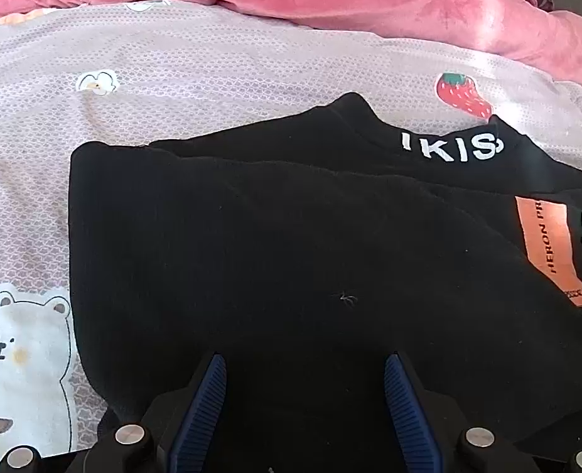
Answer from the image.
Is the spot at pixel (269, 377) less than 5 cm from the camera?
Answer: no
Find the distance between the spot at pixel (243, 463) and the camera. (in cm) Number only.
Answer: 9.3
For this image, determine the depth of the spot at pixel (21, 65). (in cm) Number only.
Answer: 25.6
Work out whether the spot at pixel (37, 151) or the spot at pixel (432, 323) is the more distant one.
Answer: spot at pixel (37, 151)
